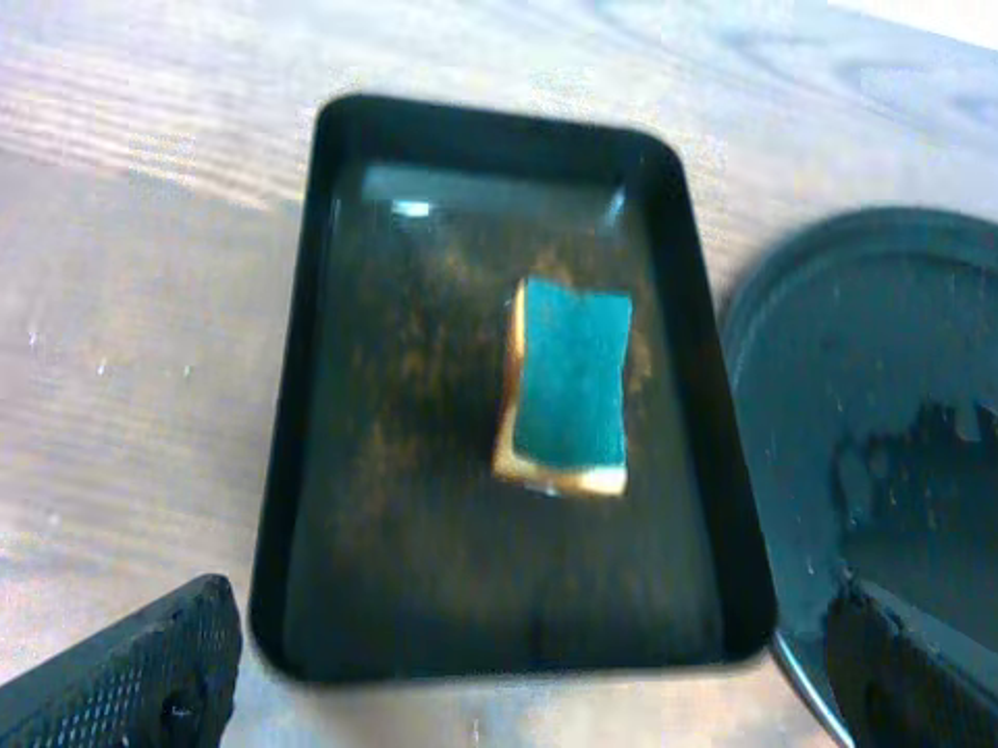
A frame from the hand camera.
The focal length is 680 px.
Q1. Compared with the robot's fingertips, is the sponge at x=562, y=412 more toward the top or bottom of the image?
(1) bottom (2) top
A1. (2) top

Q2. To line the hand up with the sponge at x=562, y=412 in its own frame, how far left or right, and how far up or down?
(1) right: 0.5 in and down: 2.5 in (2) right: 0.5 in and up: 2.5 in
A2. (1) right: 0.5 in and down: 2.5 in

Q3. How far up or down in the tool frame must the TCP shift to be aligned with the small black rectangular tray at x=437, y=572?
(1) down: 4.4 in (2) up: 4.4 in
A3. (1) down: 4.4 in

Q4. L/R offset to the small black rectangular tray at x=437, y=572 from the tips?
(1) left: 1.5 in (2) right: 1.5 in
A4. (1) left: 1.5 in

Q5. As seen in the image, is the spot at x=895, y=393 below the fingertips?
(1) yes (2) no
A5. (2) no

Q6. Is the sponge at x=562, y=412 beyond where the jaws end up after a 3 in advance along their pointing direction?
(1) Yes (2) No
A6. (1) Yes

